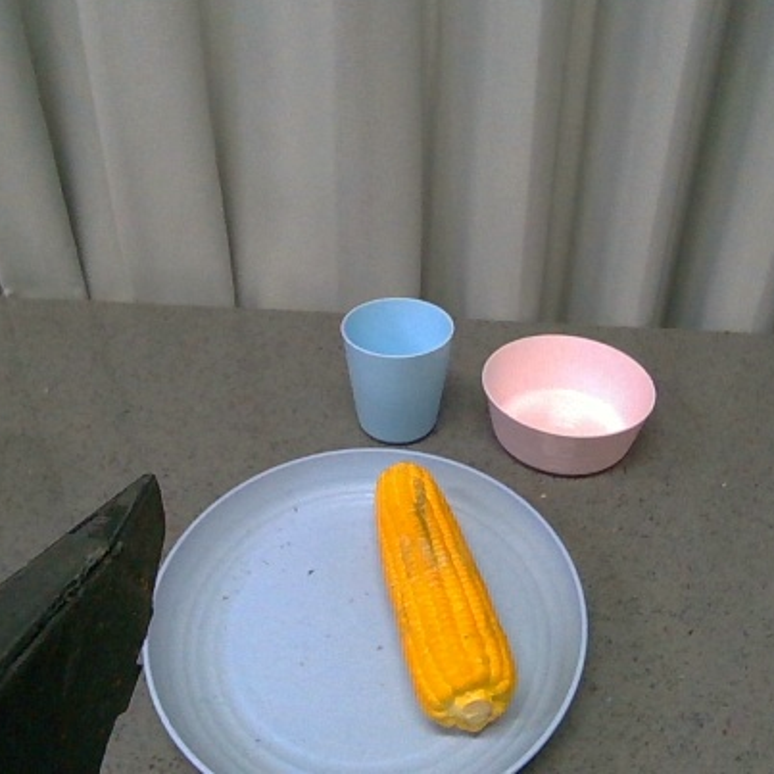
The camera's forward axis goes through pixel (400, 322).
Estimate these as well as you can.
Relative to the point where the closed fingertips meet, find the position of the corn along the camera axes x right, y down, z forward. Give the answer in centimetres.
(1.8, 12.7, 24.6)

